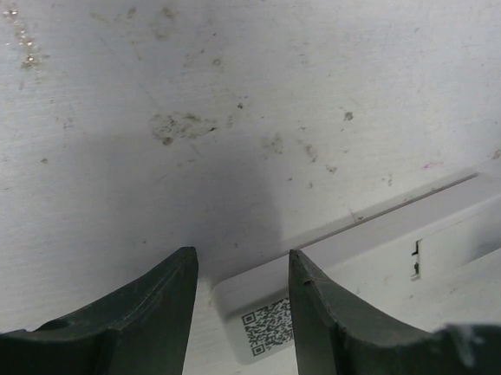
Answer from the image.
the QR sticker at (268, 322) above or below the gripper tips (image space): Below.
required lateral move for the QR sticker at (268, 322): Right.
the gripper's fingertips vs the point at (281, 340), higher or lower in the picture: Higher.
